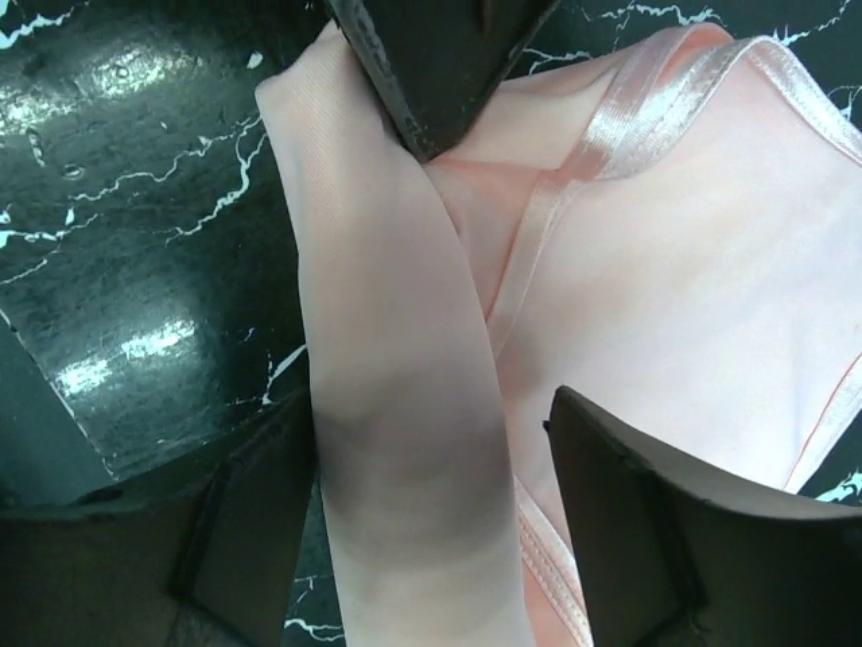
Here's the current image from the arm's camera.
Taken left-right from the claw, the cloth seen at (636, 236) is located 6.5 centimetres to the right.
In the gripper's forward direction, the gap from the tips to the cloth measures 4.8 centimetres.
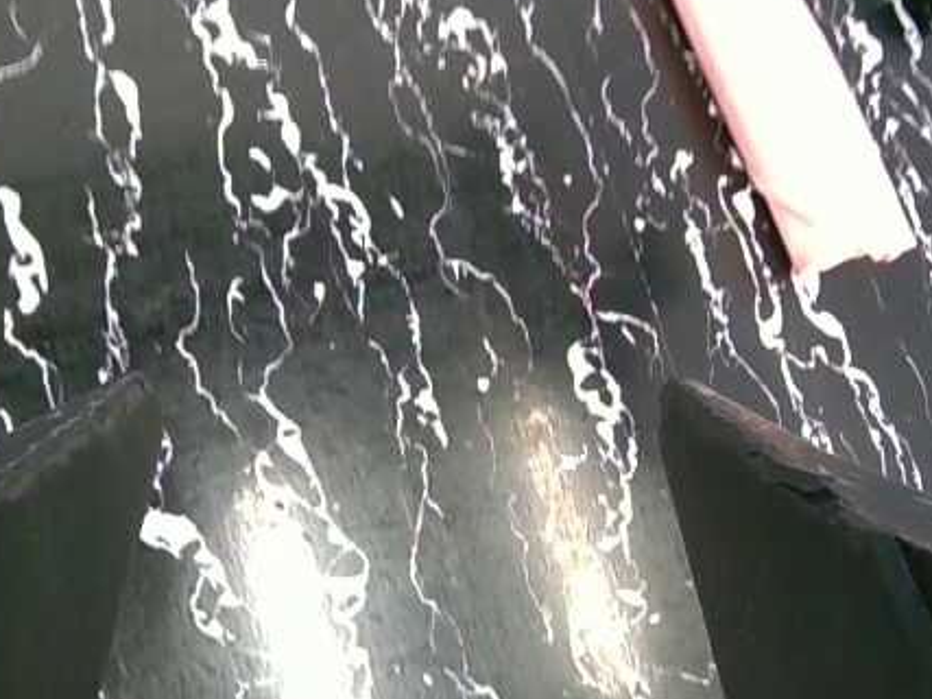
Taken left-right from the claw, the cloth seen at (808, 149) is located 21.7 centimetres to the right.
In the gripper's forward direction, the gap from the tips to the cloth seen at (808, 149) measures 29.1 centimetres.
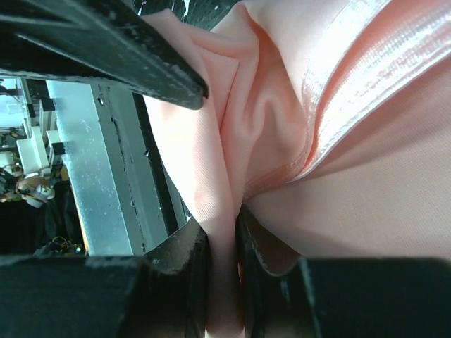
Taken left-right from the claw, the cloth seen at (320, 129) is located 3.4 centimetres to the right.
